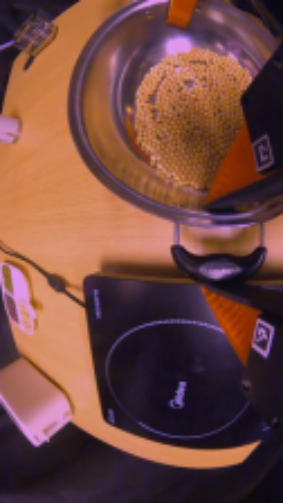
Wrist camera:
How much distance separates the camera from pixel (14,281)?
34.3 cm
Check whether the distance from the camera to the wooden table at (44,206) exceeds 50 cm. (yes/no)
no
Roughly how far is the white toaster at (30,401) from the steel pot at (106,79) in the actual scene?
58.6 cm
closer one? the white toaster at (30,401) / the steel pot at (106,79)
the steel pot
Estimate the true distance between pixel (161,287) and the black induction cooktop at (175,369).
8.5 cm
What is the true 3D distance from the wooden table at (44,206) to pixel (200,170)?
26.3 cm
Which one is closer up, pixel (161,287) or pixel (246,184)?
pixel (246,184)
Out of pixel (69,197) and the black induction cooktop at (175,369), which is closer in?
the black induction cooktop at (175,369)
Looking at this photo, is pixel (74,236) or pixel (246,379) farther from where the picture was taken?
pixel (74,236)
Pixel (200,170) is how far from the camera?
17.1 cm
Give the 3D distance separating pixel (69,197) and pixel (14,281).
25.2 cm
